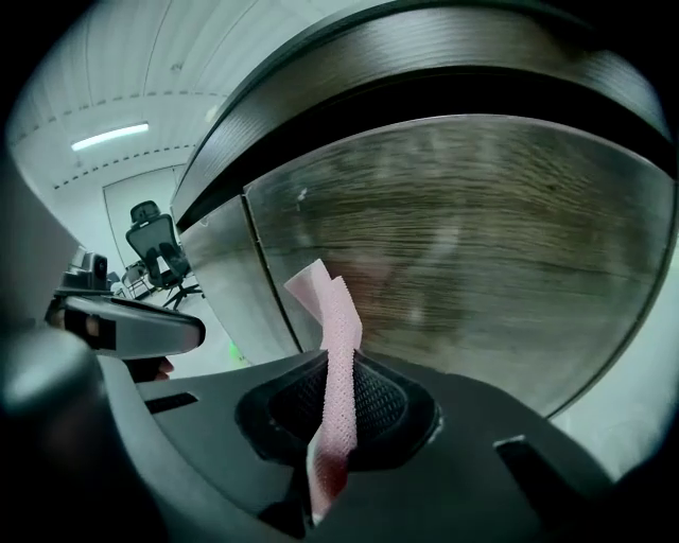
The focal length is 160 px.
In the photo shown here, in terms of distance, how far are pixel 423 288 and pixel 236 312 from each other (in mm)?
336

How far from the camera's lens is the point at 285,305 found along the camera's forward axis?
0.589 ft

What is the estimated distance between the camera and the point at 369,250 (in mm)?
100

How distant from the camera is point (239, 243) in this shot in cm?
17.0

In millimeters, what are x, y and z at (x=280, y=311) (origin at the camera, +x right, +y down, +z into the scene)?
(-75, 50, 190)

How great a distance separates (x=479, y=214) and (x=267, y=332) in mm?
297

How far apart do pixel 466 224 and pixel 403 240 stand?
0.034 metres

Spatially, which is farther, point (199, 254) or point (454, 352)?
point (199, 254)

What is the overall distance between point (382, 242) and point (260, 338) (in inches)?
12.01

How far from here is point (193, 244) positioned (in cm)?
26.3

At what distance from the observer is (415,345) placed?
11.5 cm

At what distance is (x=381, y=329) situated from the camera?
125 millimetres

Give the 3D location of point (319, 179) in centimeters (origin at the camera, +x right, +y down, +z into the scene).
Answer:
(-1.3, -5.8, 9.4)

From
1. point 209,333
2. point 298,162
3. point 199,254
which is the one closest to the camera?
point 298,162

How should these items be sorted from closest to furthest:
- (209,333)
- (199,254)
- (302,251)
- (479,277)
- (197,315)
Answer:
(479,277), (302,251), (199,254), (209,333), (197,315)

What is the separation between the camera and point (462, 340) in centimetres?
9.4

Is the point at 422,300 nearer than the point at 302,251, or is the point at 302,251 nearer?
the point at 422,300

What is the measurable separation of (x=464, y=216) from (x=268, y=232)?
0.146 m

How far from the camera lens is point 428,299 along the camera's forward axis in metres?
0.094

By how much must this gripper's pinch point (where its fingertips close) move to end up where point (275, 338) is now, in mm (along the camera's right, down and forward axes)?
(-102, 60, 139)

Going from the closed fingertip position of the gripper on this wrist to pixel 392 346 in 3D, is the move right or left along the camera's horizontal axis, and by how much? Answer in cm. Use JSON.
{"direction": "right", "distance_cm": 5.1}

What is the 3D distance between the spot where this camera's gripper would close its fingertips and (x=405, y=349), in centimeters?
6.5

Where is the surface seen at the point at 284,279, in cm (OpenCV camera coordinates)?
(-5.6, 0.8, 15.7)

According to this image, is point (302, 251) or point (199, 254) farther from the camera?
point (199, 254)

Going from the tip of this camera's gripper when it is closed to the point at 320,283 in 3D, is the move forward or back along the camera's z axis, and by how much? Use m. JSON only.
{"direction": "forward", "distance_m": 0.021}

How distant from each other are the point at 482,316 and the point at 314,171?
0.463 feet

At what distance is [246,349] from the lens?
40.5 centimetres
